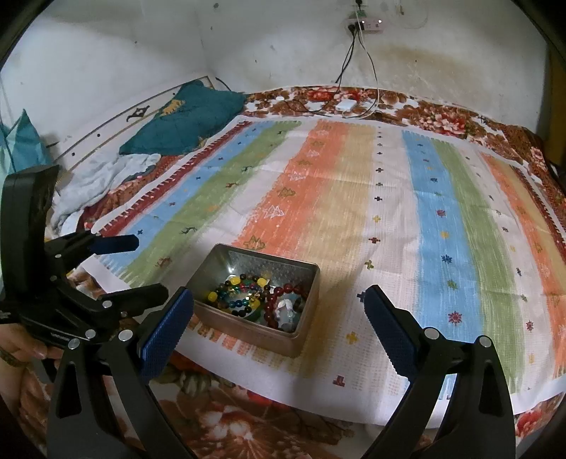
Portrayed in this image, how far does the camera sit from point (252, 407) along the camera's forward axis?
18.4 cm

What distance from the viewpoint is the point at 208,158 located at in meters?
0.65

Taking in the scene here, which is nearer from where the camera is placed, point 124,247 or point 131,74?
point 124,247

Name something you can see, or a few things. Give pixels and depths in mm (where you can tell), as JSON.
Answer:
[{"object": "dark red bead bracelet", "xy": [279, 300]}, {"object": "teal cushion", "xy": [191, 120], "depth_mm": 758}, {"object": "multicoloured bead bracelet", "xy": [241, 293]}, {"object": "open metal tin", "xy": [308, 314], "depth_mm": 214}, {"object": "striped cloth", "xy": [442, 230], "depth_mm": 325}, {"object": "floral bedspread", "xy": [230, 417]}]

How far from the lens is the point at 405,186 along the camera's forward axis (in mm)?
420

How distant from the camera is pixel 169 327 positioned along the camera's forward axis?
78 millimetres

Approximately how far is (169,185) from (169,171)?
110 millimetres

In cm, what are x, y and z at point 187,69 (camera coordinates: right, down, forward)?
(-56.2, -96.8, 93.8)

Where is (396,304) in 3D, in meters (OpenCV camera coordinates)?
(0.149, 0.095, 0.246)

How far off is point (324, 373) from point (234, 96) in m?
1.19

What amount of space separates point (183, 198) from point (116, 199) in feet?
0.84

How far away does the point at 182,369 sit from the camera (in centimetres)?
21.8

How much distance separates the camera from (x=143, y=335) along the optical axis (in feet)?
0.21

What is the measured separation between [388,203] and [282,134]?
0.47 m

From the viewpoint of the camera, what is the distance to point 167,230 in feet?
1.36

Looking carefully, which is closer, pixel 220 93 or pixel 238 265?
pixel 238 265

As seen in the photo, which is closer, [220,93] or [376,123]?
[376,123]

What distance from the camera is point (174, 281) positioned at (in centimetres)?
31.6
